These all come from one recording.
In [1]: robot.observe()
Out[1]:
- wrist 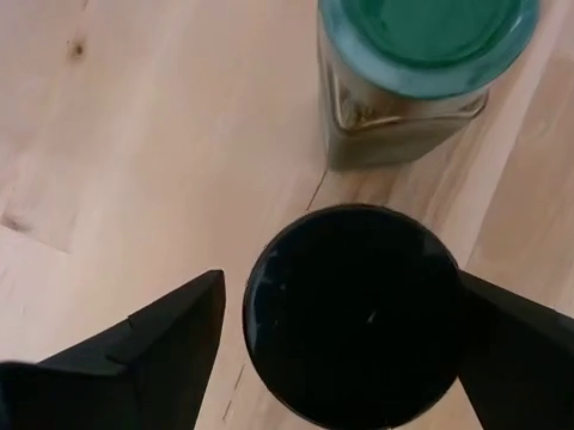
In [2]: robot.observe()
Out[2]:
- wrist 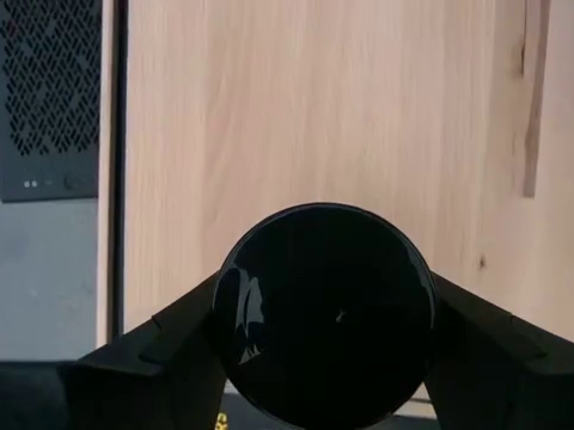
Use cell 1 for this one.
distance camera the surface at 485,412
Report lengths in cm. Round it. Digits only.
8
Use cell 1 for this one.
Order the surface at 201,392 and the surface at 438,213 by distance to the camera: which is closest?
surface at 201,392
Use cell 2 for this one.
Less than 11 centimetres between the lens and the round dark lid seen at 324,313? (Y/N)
Y
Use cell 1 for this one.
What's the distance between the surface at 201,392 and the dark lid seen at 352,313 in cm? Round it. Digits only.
4
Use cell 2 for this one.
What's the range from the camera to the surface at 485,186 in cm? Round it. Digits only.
33
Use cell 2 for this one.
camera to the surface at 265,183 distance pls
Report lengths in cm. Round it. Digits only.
21
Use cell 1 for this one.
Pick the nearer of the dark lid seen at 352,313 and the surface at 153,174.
dark lid seen at 352,313
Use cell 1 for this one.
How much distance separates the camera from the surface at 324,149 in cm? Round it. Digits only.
19
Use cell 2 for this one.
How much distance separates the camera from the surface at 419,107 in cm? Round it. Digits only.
20
